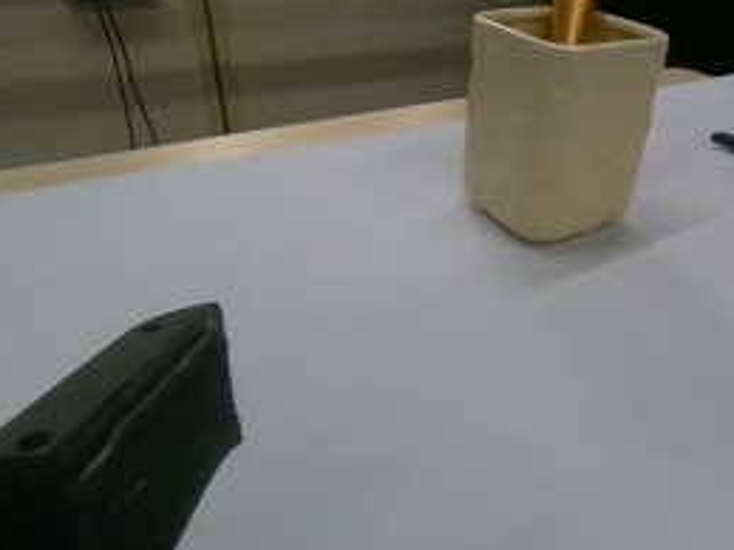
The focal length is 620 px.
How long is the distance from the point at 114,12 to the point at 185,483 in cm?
141.7

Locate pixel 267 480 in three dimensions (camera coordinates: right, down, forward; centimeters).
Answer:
(-3.2, 6.9, 21.2)

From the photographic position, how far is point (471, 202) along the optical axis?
0.377 m

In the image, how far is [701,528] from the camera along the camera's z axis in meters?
0.185

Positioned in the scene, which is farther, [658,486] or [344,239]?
[344,239]

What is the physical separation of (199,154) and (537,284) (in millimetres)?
302

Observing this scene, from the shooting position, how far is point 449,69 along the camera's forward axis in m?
1.725

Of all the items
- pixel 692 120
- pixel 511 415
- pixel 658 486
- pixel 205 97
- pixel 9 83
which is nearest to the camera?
pixel 658 486

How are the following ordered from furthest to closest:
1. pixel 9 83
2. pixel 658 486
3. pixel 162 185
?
pixel 9 83 > pixel 162 185 > pixel 658 486

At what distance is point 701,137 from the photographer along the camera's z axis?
1.533ft

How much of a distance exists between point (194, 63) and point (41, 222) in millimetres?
1155

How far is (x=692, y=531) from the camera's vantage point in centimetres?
18.5

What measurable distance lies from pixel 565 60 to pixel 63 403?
0.852 feet

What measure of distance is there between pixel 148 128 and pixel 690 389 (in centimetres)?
138.0

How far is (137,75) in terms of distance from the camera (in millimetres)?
1377

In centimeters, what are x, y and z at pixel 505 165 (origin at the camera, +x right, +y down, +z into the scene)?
(7.4, -5.8, 32.0)

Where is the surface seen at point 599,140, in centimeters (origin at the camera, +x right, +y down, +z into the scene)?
(11.7, -6.8, 29.8)

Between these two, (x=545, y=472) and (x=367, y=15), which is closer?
(x=545, y=472)

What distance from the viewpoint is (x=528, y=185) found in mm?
311

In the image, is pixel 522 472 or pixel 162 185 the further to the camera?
pixel 162 185

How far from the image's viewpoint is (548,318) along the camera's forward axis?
0.280 meters

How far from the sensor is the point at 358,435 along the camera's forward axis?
0.227 m

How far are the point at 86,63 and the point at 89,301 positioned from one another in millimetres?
1185
